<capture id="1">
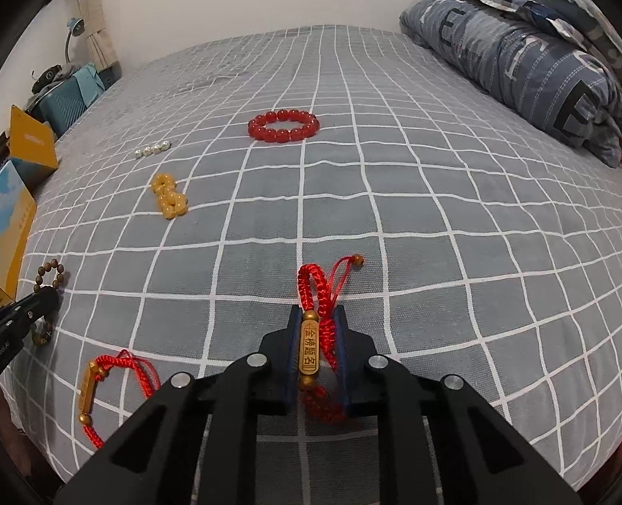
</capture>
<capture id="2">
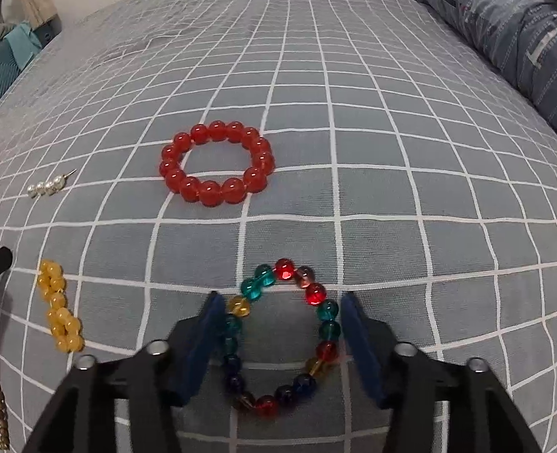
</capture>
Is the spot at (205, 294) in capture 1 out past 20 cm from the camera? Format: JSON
{"value": false}
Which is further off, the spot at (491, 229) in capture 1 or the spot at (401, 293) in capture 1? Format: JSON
{"value": "spot at (491, 229) in capture 1"}
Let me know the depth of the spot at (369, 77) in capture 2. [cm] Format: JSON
{"value_cm": 22.4}
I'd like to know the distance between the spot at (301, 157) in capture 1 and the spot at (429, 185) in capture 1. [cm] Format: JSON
{"value_cm": 10.7}
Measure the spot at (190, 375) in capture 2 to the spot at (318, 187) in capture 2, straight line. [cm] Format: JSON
{"value_cm": 11.4}
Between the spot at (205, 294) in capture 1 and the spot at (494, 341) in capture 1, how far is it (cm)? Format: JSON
{"value_cm": 15.9}
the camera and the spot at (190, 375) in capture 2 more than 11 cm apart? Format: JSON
{"value": false}
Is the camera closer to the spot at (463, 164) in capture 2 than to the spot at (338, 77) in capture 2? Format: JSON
{"value": true}
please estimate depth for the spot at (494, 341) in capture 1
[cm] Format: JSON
{"value_cm": 9.8}
